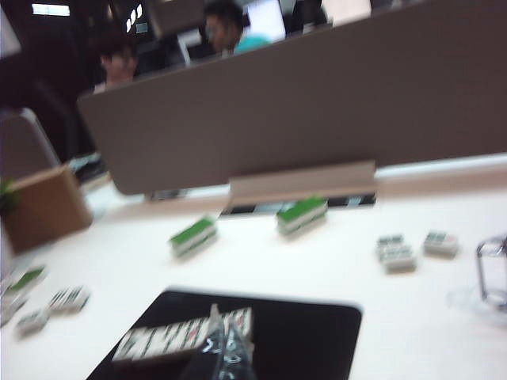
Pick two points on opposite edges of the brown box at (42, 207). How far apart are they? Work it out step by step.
Actual size ≈ 18.9 cm
Edge pixels: (30, 175), (54, 238)
Size in pixels = √((54 − 30)² + (238 − 175)²) = 67 px
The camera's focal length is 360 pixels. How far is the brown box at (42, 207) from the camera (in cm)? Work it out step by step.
Depth = focal length × actual size ÷ size in pixels = 360 × 18.9 ÷ 67 = 101.6 cm
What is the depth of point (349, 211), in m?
0.742
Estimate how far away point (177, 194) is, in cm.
109.5
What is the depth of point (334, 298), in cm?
53.7
